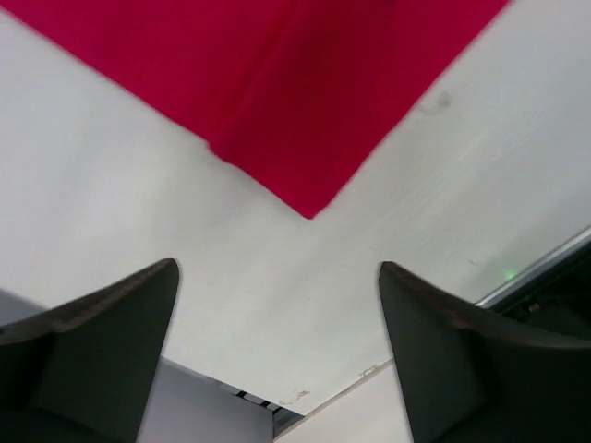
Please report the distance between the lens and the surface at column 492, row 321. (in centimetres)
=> 8.4 centimetres
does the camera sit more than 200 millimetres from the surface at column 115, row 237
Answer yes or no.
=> Yes
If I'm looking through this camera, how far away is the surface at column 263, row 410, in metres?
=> 0.392 metres
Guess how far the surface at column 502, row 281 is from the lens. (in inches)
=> 10.1 inches
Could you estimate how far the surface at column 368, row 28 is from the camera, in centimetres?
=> 16.5 centimetres
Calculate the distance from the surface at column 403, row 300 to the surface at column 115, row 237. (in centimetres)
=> 19.3 centimetres
